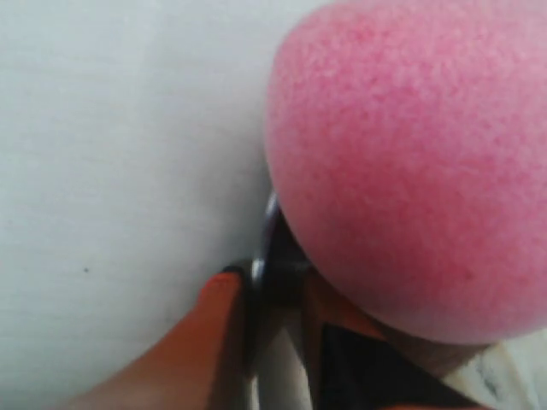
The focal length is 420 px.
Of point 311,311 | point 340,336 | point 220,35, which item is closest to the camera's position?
point 340,336

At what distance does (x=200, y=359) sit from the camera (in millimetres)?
73

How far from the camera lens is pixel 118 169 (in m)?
0.117

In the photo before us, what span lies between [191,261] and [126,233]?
0.021 metres

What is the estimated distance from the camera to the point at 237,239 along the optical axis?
13.4cm

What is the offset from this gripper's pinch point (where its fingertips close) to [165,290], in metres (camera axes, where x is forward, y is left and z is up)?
(0.006, 0.033, 0.001)

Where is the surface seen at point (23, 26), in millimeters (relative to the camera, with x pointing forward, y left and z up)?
(104, 61, 39)

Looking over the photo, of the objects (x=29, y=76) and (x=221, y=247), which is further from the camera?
(x=221, y=247)

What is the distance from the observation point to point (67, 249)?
11.2cm

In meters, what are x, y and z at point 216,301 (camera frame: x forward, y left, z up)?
(0.094, 0.012, -0.026)

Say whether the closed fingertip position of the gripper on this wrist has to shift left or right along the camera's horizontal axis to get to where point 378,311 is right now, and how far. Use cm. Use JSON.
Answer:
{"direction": "right", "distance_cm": 2.1}

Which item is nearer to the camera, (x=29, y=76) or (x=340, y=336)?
(x=340, y=336)

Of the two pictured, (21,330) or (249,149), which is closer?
(21,330)

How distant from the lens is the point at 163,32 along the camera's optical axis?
0.119 meters

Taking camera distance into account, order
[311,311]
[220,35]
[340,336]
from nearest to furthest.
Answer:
1. [340,336]
2. [311,311]
3. [220,35]

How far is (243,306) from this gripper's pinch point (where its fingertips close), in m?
0.012

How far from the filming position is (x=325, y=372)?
9.2 centimetres

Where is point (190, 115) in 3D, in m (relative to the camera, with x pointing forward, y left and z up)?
(0.124, 0.024, 0.021)

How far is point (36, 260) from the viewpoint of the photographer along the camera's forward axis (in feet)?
0.359

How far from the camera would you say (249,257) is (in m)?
0.137

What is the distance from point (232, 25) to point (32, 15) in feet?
0.174

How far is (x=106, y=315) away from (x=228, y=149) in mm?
59

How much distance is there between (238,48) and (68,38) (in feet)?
0.154

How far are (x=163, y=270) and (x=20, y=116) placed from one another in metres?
0.055

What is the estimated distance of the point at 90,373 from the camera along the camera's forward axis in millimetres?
118
